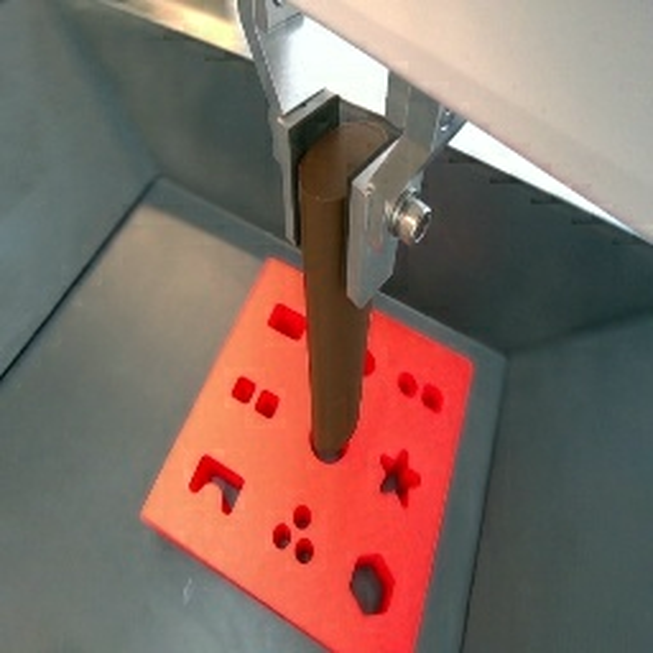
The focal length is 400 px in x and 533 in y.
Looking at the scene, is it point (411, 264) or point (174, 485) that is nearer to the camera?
point (174, 485)

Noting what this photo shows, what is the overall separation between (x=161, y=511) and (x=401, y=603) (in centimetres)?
20.1

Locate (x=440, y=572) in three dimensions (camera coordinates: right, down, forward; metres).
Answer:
(0.112, 0.171, 0.365)

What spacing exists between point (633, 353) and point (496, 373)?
12.8 centimetres

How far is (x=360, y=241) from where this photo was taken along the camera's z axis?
5.03 inches

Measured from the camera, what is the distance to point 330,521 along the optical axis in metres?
0.331

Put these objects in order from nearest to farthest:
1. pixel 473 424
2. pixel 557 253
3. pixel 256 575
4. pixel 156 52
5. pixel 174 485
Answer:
1. pixel 256 575
2. pixel 174 485
3. pixel 557 253
4. pixel 473 424
5. pixel 156 52

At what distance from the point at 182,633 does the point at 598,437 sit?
382 millimetres

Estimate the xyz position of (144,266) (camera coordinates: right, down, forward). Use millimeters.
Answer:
(-214, -55, 485)

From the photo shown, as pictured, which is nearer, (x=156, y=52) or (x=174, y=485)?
(x=174, y=485)

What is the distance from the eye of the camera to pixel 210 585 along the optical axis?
351 millimetres

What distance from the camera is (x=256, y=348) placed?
0.392 m

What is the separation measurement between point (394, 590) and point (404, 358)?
0.159 meters

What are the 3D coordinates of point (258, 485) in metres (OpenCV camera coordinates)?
(-0.051, 0.102, 0.339)

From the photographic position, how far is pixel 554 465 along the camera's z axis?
362mm

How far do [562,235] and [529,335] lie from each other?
97 mm

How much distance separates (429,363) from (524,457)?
11.4 centimetres

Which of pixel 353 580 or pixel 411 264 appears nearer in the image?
pixel 353 580

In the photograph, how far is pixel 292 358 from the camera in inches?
15.34

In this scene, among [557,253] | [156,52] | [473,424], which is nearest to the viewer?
[557,253]

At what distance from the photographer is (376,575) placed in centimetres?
34.6

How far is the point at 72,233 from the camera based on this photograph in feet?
1.536

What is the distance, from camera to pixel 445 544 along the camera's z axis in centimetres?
37.6
